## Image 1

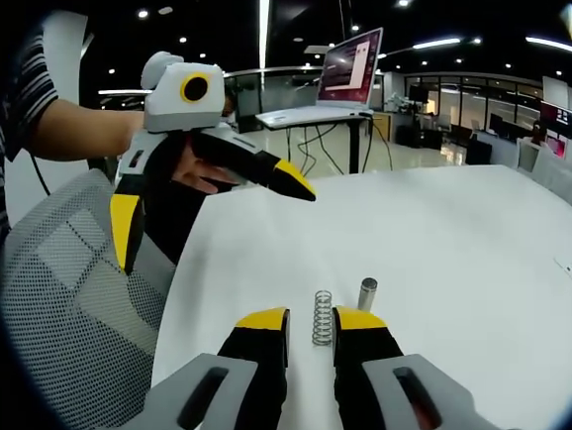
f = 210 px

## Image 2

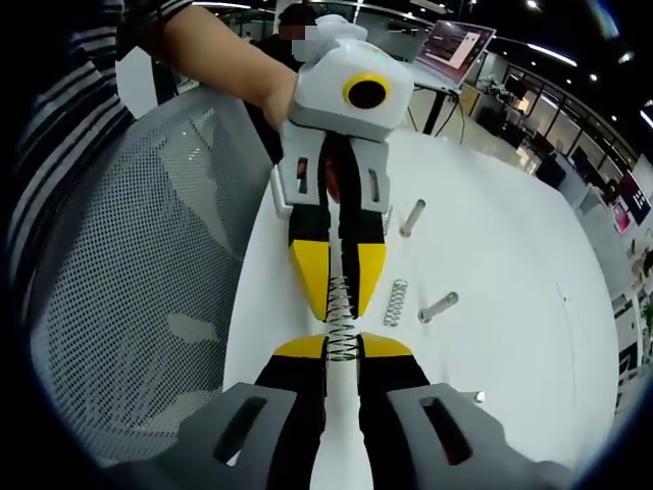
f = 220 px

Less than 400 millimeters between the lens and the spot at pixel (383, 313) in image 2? yes
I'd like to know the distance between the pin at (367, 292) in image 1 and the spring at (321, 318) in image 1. 56 millimeters
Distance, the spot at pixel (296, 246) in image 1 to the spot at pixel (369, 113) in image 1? 363 millimeters
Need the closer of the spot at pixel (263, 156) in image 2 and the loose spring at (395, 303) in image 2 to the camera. the loose spring at (395, 303) in image 2
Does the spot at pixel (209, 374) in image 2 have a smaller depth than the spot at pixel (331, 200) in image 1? yes
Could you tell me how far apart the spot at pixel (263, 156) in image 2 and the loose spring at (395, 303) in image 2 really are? 286 millimeters
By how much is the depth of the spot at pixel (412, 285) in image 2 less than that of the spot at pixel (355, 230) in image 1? 50 millimeters
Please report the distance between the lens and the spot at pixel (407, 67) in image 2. 500 millimeters
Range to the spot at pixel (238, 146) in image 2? 258 millimeters
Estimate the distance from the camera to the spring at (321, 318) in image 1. 162 millimeters
